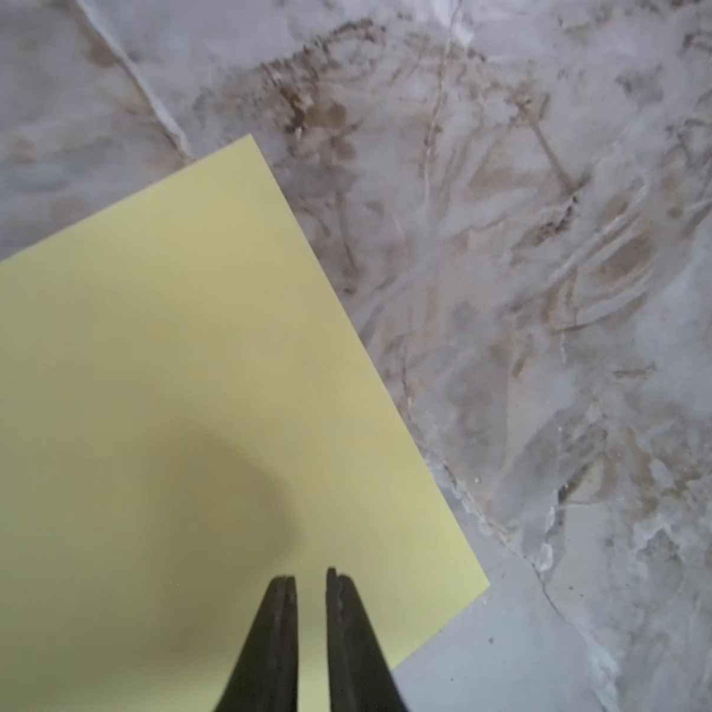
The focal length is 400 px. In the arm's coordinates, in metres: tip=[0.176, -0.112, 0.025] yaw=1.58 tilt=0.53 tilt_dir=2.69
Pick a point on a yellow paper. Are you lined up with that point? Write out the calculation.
Yellow paper: at (46, 476)
Going straight down, the gripper lands at: (299, 556)
Error right in the picture ≈ -0.063 m
Error up in the picture ≈ 0.026 m
Picture right, in the arm's axes = (cos(yaw), sin(yaw)) = (cos(1.58), sin(1.58)) = (-0.009, 1.000)
Picture up, in the arm's axes = (-sin(yaw), cos(yaw)) = (-1.000, -0.009)
Move = error right × picture right + error up × picture up = -0.063 × (-0.009, 1.000) + 0.026 × (-1.000, -0.009) = (-0.025, -0.063) m
Goal = tip + move = (0.176, -0.112) + (-0.025, -0.063) = (0.151, -0.175) m
Length of the move = √((-0.025)² + (-0.063)²) = 0.068 m
Lined up (within 0.02 m)? 0.068 ≥ 0.02, so no
